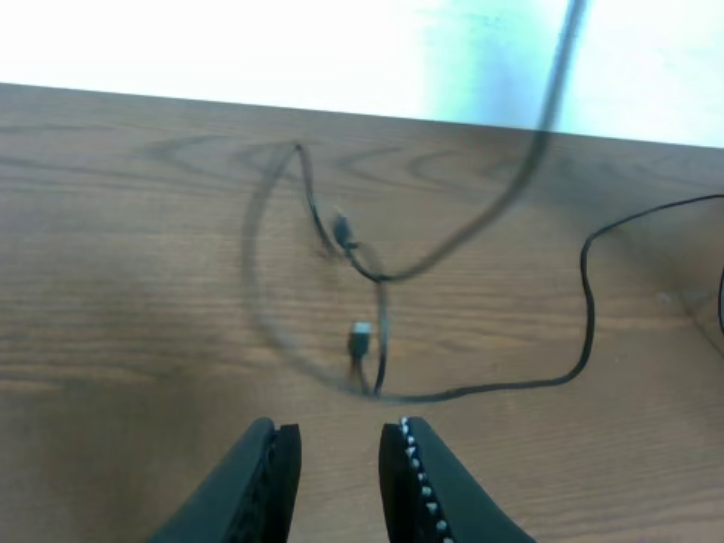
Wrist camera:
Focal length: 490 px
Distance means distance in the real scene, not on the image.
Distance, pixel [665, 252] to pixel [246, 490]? Roughly 71.8 cm
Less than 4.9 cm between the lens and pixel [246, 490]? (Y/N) N
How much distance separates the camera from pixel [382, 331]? Roughly 44.2 cm
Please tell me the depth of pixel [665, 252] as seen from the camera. Roughly 65.2 cm
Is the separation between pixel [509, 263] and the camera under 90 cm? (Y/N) Y
